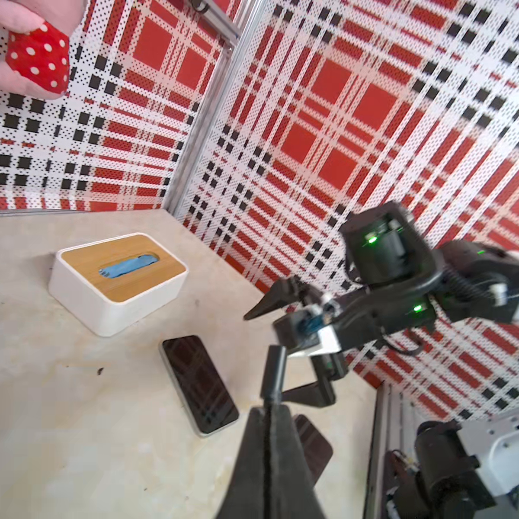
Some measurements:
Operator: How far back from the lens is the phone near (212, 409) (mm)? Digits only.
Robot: 404
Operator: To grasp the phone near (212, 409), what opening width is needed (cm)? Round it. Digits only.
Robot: 7
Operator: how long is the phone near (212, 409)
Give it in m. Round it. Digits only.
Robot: 0.14
